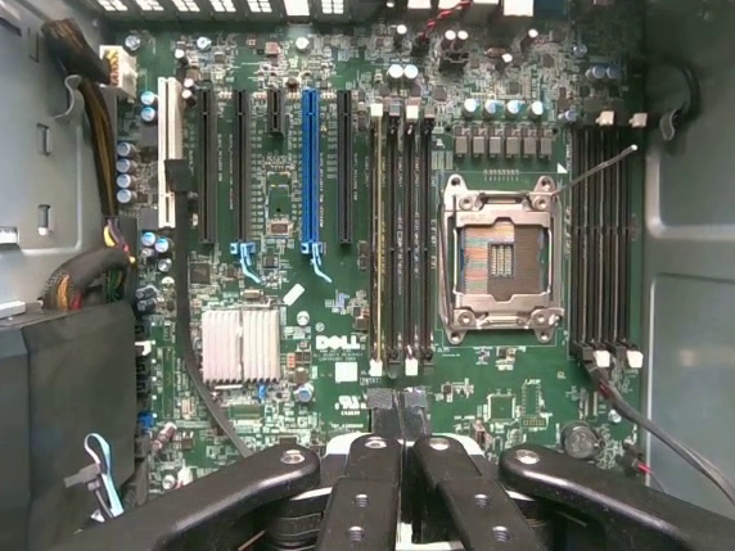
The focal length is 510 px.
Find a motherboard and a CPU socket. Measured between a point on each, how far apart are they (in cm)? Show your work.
Motherboard: at (395, 236), depth ≈ 31.1 cm
CPU socket: at (501, 236), depth ≈ 31.3 cm
Gap across the image ≈ 6.6 cm
Depth gap = 31.3 - 31.1 = 0.2 cm
Straight-line distance = sqrt(gap across the image^2 + depth gap^2) = sqrt(6.6^2 + 0.2^2) = 6.6 cm
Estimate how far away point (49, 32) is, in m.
0.234
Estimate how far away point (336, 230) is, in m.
0.311
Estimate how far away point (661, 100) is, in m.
0.307
